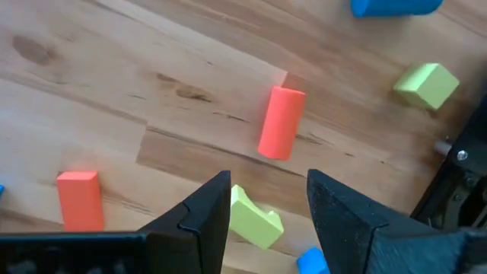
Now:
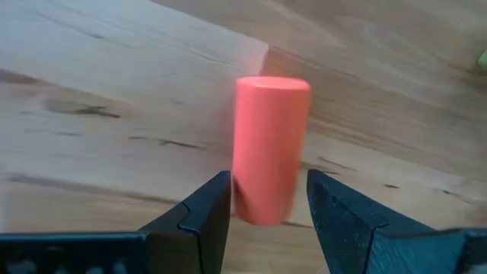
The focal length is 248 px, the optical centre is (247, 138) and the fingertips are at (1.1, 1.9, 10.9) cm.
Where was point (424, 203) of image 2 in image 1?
[370, 168]
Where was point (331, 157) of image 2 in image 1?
[316, 134]
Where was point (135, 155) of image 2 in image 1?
[214, 123]
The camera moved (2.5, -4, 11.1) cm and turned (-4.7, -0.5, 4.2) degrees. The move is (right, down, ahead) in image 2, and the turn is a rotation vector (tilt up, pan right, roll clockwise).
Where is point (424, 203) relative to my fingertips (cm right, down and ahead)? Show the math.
Match in image 1: (370, 168)
Lens distortion: small
With the camera's turn undone = (370, 168) rotated by (4.7, 0.5, -4.2) degrees = (373, 138)
Parallax in y = 138 - 203 = -65 px
Pixels from centre = 138 - 138 = 0 px
Depth = (focal length * move down - pixels from centre * move ahead) / parallax = (248 * (-4) - 0 * 11.1) / (-65) = (-992 - 0) / (-65) = -992 / (-65) = 15.3 cm
Right of the camera ~ 11.1 cm
Down from the camera ~ 4.1 cm
Offset = (right, down, depth) - fingertips = (11.1, 4.1, 15.3) - (1.1, 1.9, 10.9) = (10.0, 2.2, 4.4) cm
Between the fingers? no
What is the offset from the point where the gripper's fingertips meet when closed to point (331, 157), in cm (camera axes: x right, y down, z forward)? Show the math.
Match in image 1: (316, 134)
Lens distortion: small
With the camera's turn undone = (316, 134) rotated by (4.7, 0.5, -4.2) degrees = (317, 108)
Parallax in y = 108 - 157 = -49 px
Pixels from centre = 108 - 138 = -30 px
Depth = (focal length * move down - pixels from centre * move ahead) / parallax = (248 * (-4) - (-30) * 11.1) / (-49) = (-992 - (-333)) / (-49) = -659 / (-49) = 13.4 cm
Right of the camera = (x - centre x) * depth / focal length = (331 - 247) * 13.4 / 248 = 4.5 cm
Down from the camera = (y - centre y) * depth / focal length = (157 - 138) * 13.4 / 248 = 1.0 cm
Offset = (right, down, depth) - fingertips = (4.5, 1.0, 13.4) - (1.1, 1.9, 10.9) = (3.4, -0.9, 2.5) cm
Between the fingers? no
